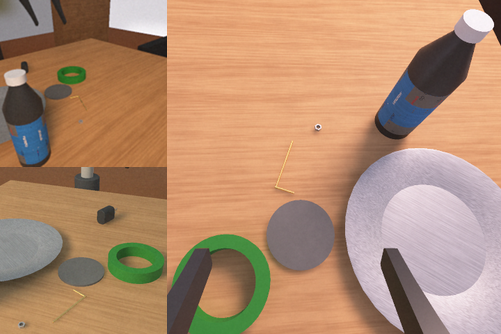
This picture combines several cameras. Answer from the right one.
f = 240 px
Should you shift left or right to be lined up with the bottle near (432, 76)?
Right.
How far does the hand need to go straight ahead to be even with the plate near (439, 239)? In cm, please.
16.3cm.
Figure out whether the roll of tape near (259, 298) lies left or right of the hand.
Left.
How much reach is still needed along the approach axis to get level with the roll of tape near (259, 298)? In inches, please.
3.5in.
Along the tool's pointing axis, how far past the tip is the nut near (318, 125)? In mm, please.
284mm.
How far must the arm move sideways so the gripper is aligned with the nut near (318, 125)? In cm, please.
Right 3.3cm.
